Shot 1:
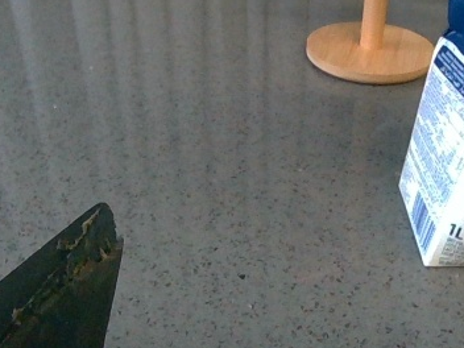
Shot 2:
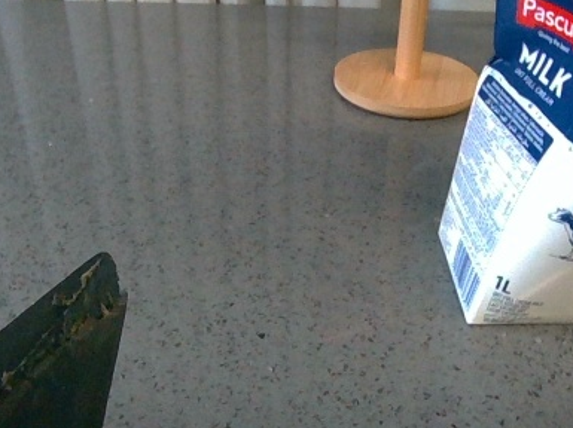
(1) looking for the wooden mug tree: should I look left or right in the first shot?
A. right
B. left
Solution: A
